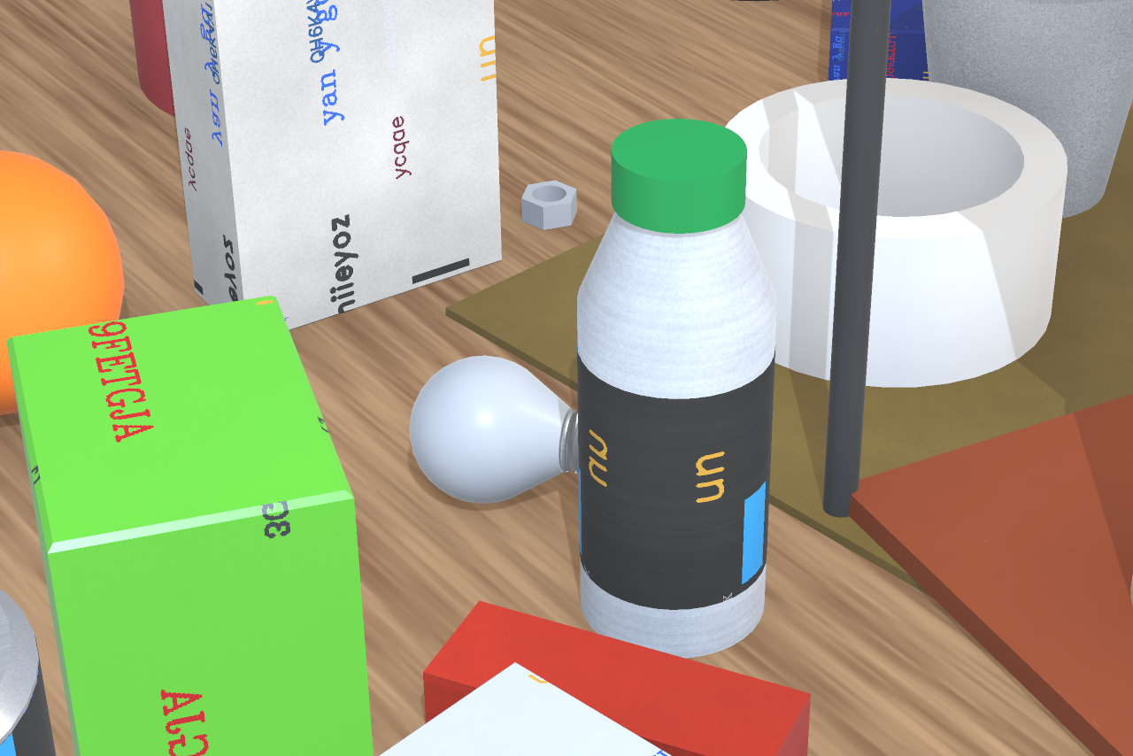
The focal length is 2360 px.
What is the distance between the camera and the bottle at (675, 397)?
531 mm

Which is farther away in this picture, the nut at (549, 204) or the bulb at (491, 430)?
the nut

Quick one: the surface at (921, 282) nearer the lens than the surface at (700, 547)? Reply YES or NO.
NO

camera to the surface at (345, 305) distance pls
708 mm

